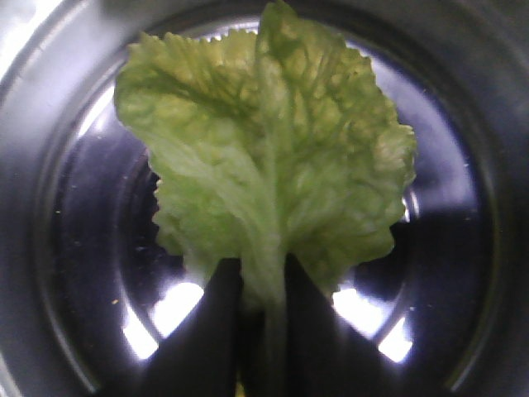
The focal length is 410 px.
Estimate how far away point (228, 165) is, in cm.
10.6
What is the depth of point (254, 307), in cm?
9.6
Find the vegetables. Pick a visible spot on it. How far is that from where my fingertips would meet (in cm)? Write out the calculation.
Where the fingertips would meet: pixel (255, 283), depth ≈ 12.0 cm
Vegetables: pixel (264, 157), depth ≈ 10.5 cm
Forward = object depth - fingertip depth = 10.5 - 12.0 = -1.5 cm
Right of the fingertips ≈ 0.2 cm
Down from the fingertips ≈ -3.6 cm
Total distance = sqrt(forward^2 + right^2 + down^2) = sqrt((-1.5)^2 + 0.2^2 + (-3.6)^2) = 3.9 cm
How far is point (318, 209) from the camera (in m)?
0.107
